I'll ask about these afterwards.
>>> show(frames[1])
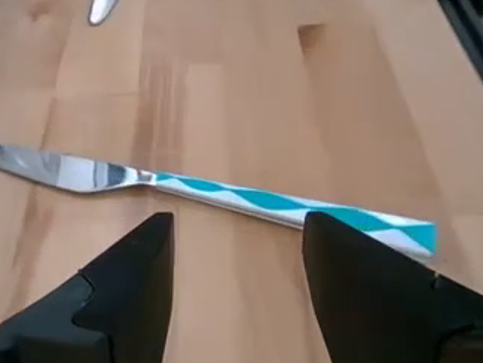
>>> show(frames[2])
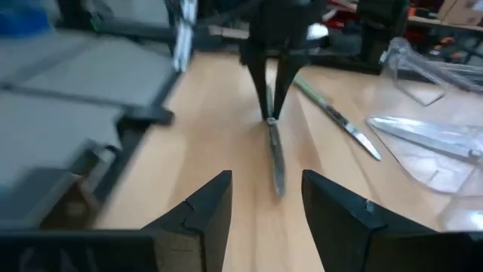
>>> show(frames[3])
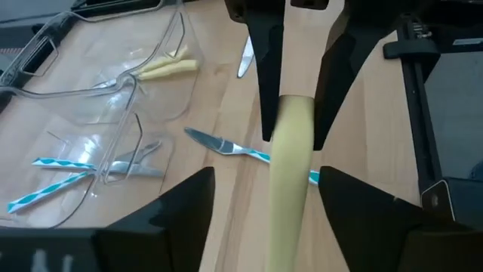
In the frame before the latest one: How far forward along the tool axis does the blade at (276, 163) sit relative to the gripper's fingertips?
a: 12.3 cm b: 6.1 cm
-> a: 12.3 cm
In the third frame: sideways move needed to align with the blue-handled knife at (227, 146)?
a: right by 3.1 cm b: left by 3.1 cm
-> b: left by 3.1 cm
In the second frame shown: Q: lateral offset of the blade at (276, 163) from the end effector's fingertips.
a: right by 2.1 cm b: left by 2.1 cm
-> a: right by 2.1 cm
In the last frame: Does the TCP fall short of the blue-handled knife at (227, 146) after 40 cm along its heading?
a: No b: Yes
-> a: No
